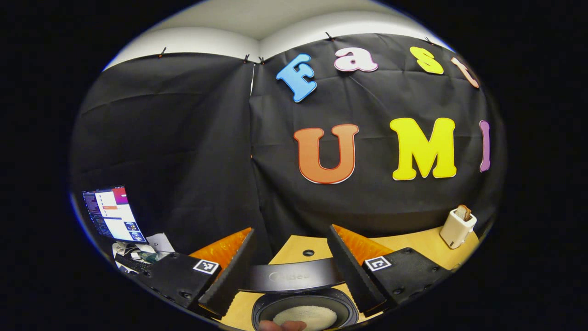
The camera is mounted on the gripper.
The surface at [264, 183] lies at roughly eight hundred fifteen millimetres from the camera.
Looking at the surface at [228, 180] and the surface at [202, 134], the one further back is the surface at [228, 180].
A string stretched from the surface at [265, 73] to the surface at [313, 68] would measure three hundred thirty-eight millimetres.
